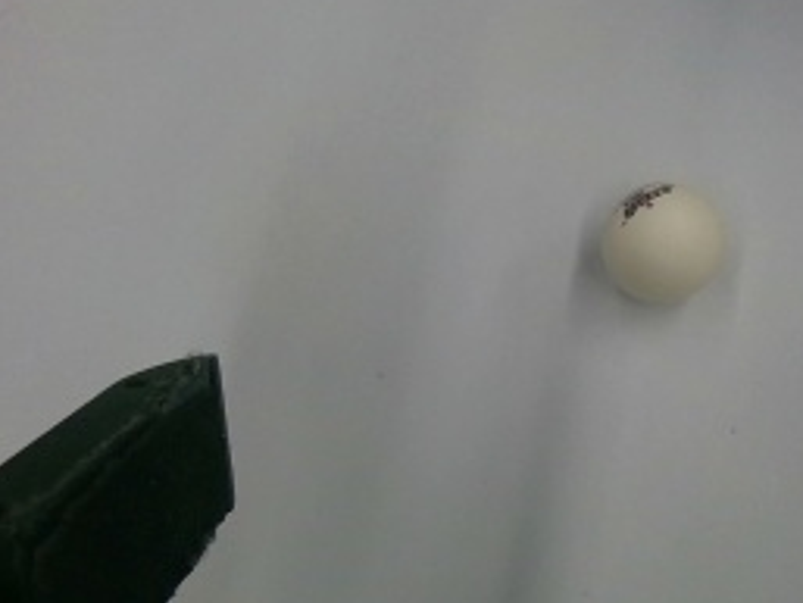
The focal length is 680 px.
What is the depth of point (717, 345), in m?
0.24
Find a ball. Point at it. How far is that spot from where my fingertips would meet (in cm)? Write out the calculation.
Where the fingertips would meet: at (557, 379), depth ≈ 11.4 cm
Ball: at (660, 245), depth ≈ 21.2 cm
Forward = object depth − fingertip depth = 21.2 − 11.4 = 9.8 cm
Right of the fingertips ≈ 4.1 cm
Down from the fingertips ≈ -3.5 cm
Distance = √(forward² + right² + down²) = √(9.8² + 4.1² + (-3.5)²) = 11.2 cm
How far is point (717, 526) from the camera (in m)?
0.23
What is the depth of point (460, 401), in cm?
24.8
